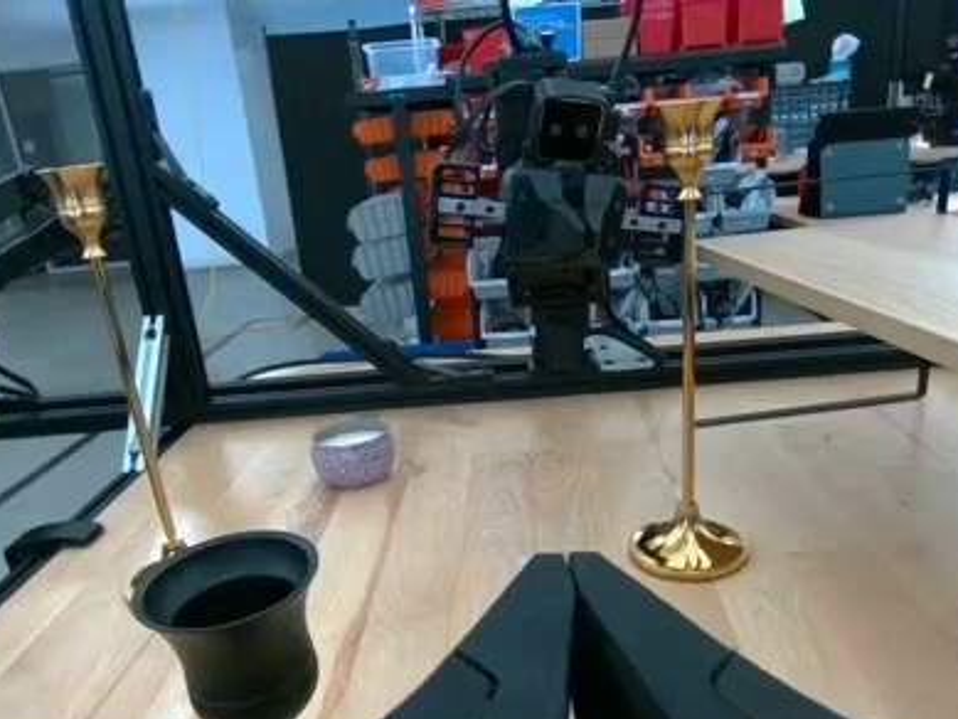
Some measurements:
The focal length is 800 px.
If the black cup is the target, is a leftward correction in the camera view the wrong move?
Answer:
no
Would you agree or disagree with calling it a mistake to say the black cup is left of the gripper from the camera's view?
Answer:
disagree
